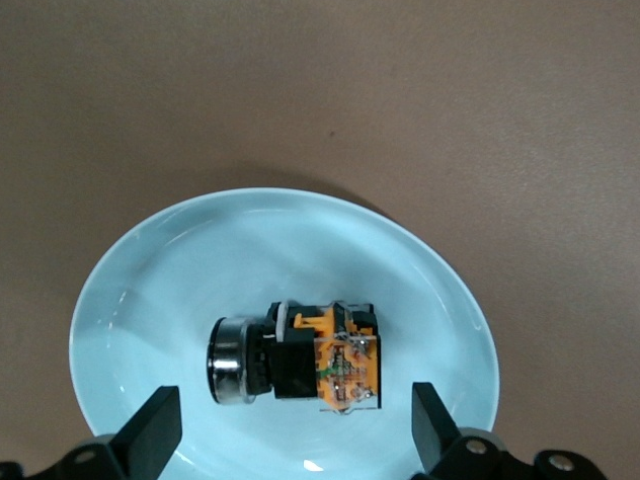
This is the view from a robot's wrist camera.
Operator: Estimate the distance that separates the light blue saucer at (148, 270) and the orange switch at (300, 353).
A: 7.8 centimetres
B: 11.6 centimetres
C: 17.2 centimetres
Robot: A
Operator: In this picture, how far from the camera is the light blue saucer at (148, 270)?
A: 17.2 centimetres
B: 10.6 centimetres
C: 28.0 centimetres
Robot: A
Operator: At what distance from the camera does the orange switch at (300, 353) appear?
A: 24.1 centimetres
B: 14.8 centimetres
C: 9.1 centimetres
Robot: B
